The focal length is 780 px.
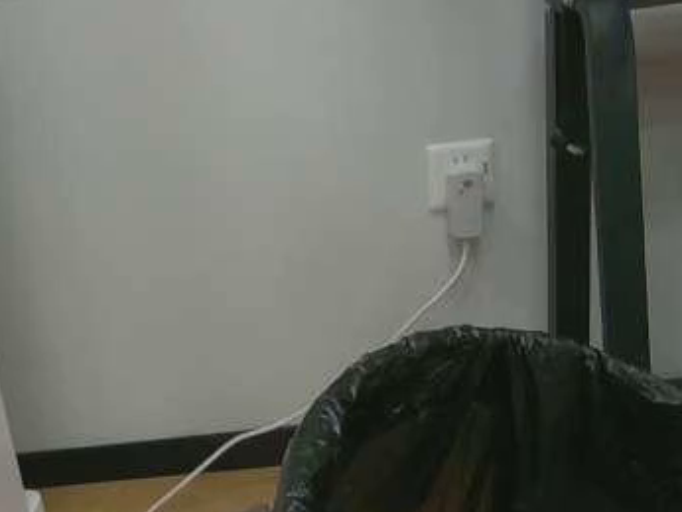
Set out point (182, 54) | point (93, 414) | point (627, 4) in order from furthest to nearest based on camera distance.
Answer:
point (93, 414) → point (182, 54) → point (627, 4)

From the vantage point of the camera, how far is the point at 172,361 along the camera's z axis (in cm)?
109.1

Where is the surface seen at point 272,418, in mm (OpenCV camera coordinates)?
(-101, 240, 1122)

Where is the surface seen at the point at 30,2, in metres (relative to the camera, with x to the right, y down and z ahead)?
(-0.393, -0.320, 0.979)

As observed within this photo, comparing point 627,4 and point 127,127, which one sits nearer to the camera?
point 627,4

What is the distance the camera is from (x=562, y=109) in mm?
927

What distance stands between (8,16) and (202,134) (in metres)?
0.284

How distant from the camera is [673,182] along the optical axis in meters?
1.096

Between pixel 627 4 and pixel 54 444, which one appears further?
pixel 54 444

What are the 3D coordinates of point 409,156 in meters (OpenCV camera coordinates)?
(0.085, -0.127, 1.059)

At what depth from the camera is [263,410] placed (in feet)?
3.671

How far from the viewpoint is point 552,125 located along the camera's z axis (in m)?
0.945

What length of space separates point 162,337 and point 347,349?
10.40 inches

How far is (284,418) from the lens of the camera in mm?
1118

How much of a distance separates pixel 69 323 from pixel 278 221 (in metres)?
0.331

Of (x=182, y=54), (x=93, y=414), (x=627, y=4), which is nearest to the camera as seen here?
(x=627, y=4)

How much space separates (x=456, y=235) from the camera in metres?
1.055

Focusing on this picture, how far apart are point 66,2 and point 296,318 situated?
50.8 cm

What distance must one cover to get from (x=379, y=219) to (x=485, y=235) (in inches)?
5.72

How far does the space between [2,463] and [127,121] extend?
0.472m

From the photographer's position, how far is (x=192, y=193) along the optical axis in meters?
1.046

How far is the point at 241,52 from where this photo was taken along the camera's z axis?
101.4cm
